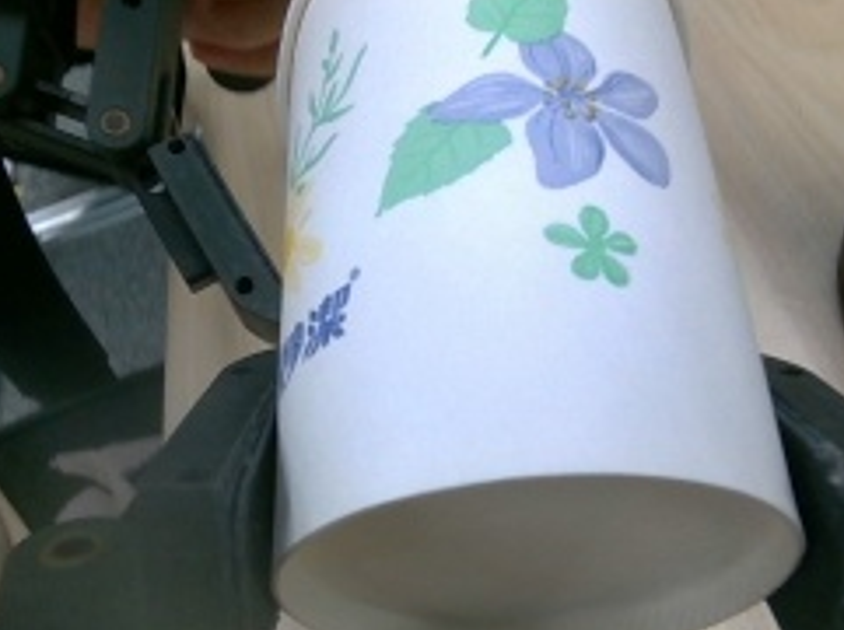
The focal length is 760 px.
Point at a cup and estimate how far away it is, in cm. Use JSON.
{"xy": [537, 512], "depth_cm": 5.8}
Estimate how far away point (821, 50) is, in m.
0.253
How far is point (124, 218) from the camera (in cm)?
137.8
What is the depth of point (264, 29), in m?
0.187
